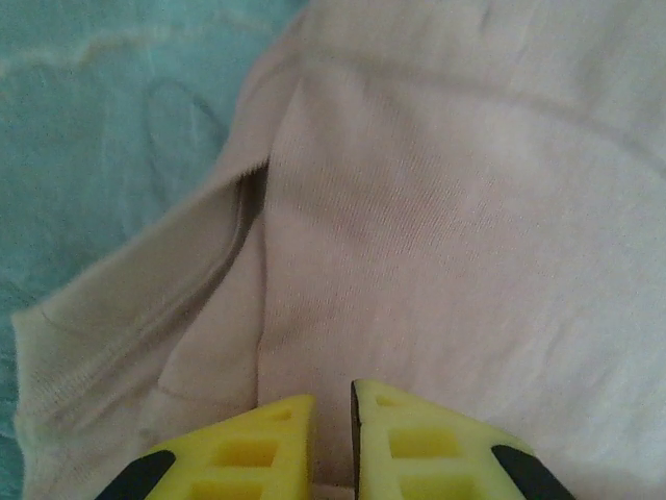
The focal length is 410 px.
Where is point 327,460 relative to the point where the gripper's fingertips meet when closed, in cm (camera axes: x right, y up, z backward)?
(-0.1, -2.1, -1.4)

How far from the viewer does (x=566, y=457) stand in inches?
5.26

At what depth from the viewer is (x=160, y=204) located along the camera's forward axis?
0.100 metres

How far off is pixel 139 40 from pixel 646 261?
0.150m

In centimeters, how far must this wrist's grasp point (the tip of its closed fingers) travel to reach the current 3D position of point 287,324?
2.2

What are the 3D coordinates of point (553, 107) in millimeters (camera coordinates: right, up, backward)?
(60, 38, -108)

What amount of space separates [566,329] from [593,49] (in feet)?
0.258

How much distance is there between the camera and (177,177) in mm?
99

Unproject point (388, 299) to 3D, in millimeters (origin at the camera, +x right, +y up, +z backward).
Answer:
(16, -13, -108)

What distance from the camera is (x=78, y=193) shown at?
97 millimetres

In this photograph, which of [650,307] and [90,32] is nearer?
[90,32]

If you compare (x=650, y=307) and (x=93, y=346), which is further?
(x=650, y=307)

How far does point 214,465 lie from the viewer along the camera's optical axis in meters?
0.067

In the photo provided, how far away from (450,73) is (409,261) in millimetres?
49

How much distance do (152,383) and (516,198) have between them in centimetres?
11.0

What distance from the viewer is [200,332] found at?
101 mm

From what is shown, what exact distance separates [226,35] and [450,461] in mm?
97

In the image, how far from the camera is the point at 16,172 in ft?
0.309

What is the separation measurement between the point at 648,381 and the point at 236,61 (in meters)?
0.155

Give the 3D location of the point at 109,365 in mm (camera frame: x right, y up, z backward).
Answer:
(-57, -30, -106)

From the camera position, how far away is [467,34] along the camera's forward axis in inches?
4.01

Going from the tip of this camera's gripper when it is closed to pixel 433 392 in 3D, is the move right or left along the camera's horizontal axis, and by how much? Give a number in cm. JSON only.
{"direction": "right", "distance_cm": 2.9}

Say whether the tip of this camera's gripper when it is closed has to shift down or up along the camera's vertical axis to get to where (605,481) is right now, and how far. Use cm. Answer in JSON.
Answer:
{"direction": "down", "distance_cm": 4.3}

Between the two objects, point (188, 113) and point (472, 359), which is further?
point (472, 359)

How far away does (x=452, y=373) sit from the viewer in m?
0.119
